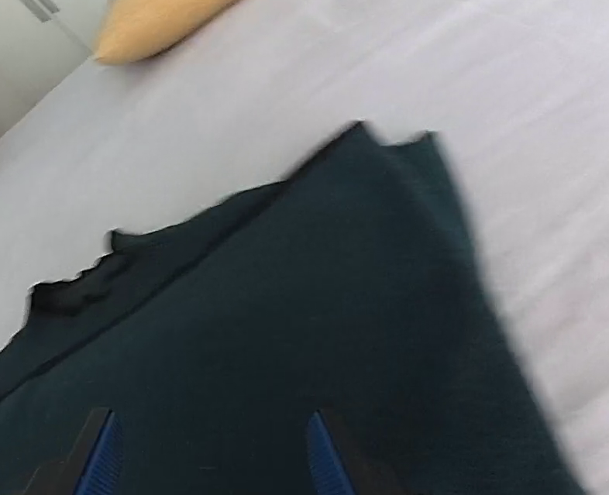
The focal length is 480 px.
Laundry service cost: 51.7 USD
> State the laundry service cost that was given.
The laundry service cost is 51.7 USD.
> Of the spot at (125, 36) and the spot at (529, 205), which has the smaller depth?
the spot at (529, 205)
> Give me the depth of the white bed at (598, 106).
around 20.6 centimeters
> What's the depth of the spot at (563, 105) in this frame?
around 21.9 centimeters
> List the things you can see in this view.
A dark green-black piece of folded cloth, a pale sheet, part of a yellow-orange cushion, a pale panelled surface with grey handle-like strips, and two gripper fingertips with blue ridged pads are in view.
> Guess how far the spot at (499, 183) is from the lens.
around 21.3 centimeters
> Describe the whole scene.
A dark piece of fabric, apparently folded, lies on a pale, slightly wrinkled sheet. Part of a yellow-orange cushion shows near the top left, with a pale panelled surface beyond it. Two gripper fingertips with blue ridged pads reach in from the bottom edge.
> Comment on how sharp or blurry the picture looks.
The picture is fairly soft and blurry, with little fine detail in the dark fabric.
